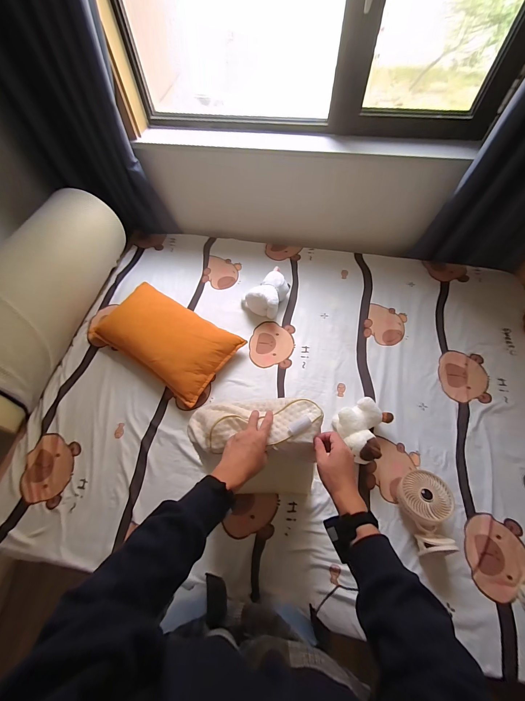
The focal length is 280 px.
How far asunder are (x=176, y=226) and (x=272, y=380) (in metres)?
1.01

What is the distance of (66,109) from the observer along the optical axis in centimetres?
97.0

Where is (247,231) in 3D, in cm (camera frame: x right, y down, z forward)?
(-8.7, -68.8, 163.8)

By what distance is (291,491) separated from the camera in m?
0.92

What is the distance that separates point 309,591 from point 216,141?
1.69 m

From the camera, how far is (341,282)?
129.3 cm

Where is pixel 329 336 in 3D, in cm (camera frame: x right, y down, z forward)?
(28.1, -5.9, 118.2)

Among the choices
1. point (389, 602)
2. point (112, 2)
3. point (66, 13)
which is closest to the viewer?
point (389, 602)

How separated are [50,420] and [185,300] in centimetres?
67.0

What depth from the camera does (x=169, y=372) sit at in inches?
39.75

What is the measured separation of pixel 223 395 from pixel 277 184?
1.12m

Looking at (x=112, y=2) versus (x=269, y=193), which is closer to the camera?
(x=112, y=2)

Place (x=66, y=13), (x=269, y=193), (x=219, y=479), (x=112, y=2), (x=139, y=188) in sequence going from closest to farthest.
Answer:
1. (x=219, y=479)
2. (x=66, y=13)
3. (x=112, y=2)
4. (x=139, y=188)
5. (x=269, y=193)

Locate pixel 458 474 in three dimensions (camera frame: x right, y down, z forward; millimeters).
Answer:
(651, 410, 937)

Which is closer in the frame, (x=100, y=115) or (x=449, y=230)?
(x=100, y=115)

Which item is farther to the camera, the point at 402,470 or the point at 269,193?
the point at 269,193

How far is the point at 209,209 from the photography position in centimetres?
150.7

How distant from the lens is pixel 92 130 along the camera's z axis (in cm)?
103.4

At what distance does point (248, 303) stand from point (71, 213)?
2.325ft

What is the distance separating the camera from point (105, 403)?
1.04 meters

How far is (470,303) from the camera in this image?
4.058ft

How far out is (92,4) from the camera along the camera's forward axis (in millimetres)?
800

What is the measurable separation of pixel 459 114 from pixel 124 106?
1.21 m
